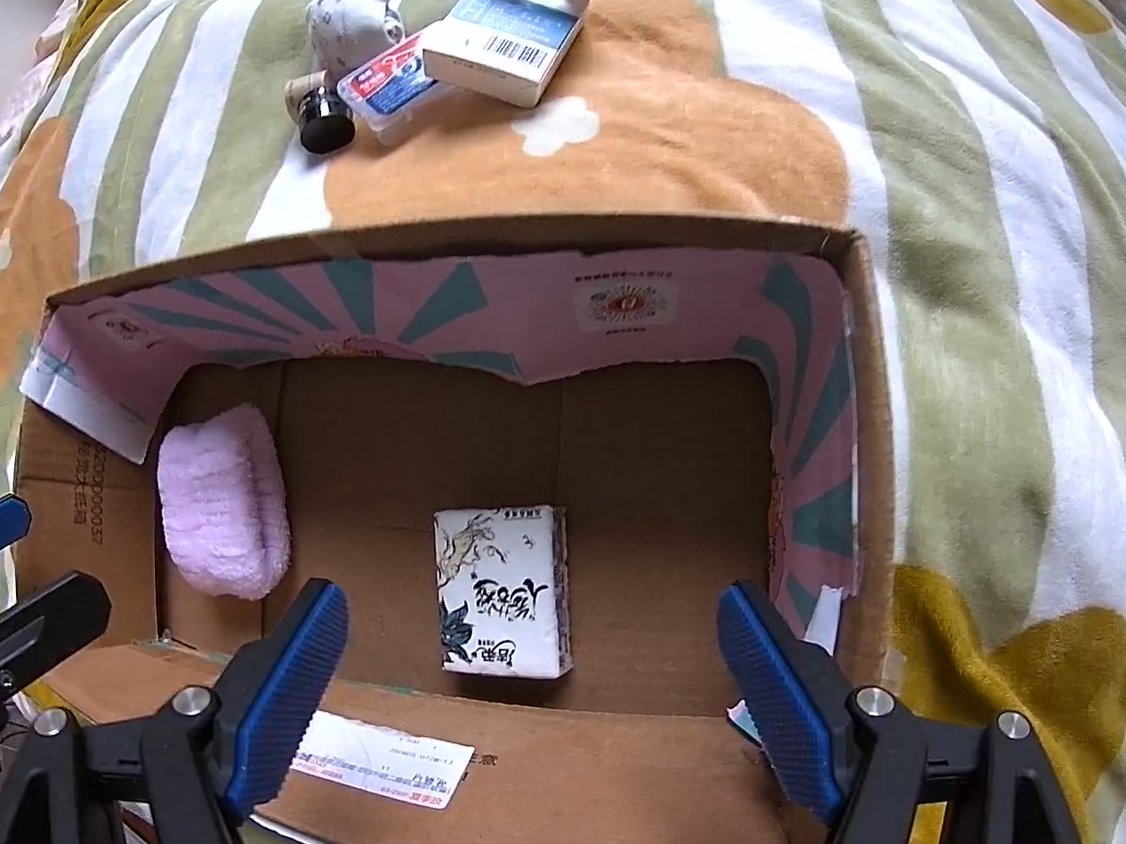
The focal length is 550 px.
The white printed packet at [503, 591] lies at roughly 7.5 inches from the camera.
The black jar at [325, 124] lies at roughly 10.7 inches from the camera.
The white-blue carton at [510, 34] lies at roughly 9.0 inches from the camera.
The open cardboard box at [528, 799] lies at roughly 5.3 inches from the camera.
